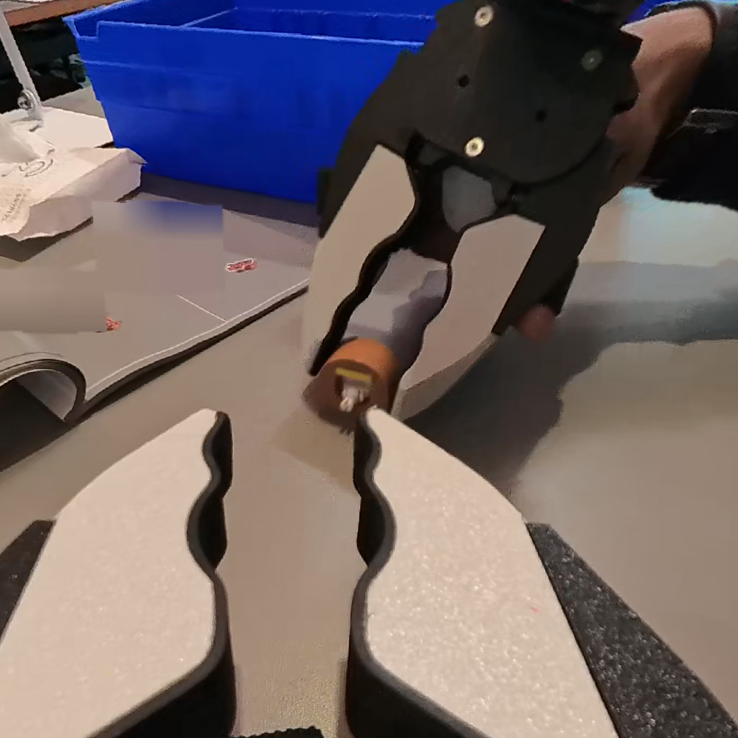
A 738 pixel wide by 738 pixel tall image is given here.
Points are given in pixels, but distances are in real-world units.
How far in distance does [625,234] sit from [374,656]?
39.5 centimetres

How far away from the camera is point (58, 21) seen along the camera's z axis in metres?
1.802

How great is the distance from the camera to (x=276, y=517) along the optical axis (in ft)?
0.717

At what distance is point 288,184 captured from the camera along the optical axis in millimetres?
444

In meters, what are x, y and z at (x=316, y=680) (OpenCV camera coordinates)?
(-0.016, 0.095, 0.168)

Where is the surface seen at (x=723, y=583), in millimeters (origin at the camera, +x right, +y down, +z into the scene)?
(116, 73, 206)

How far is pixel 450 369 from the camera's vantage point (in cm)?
24.1

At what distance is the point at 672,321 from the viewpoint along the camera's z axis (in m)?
0.335

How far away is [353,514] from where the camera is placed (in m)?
0.222

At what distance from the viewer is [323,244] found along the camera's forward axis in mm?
256

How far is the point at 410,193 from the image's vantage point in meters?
0.246

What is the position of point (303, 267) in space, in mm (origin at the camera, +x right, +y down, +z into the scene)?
(-43, -58, 371)

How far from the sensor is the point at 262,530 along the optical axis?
0.700ft

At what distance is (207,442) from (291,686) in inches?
3.94
